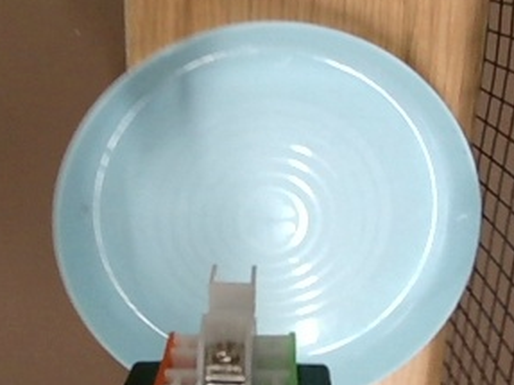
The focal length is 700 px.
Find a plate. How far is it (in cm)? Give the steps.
Position in the image: (280, 151)
Opposite edges: (60, 171), (477, 231)
Apparent size = √((477 − 60)² + (231 − 171)²) = 421 px
True size ≈ 18.0 cm
Distance = focal length × true size / apparent size = 700 × 18.0 / 421 = 29.9 cm
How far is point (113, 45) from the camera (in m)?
0.444
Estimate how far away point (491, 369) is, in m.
0.538
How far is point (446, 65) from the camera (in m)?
0.302
